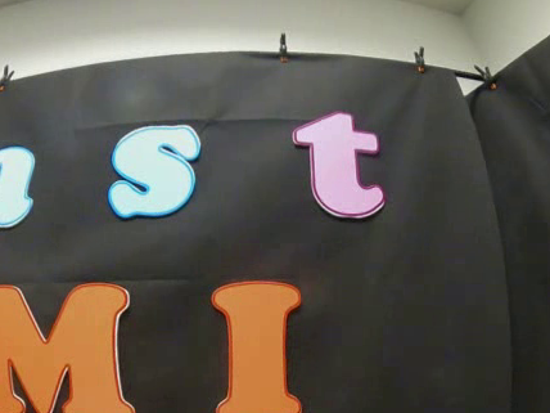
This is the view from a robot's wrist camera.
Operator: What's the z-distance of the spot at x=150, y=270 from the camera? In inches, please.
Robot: 27.9 in
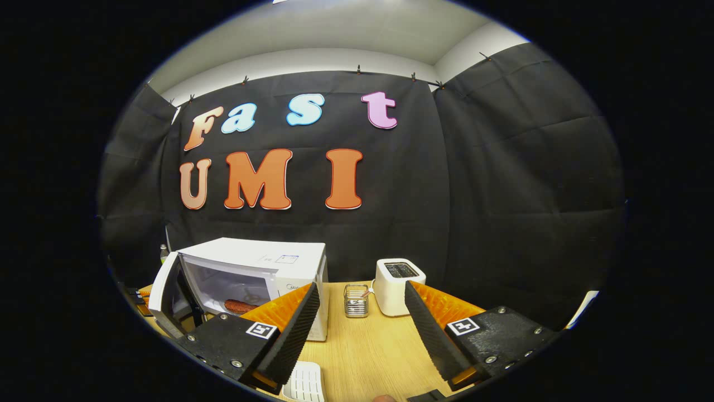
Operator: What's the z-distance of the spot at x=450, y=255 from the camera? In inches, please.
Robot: 31.4 in
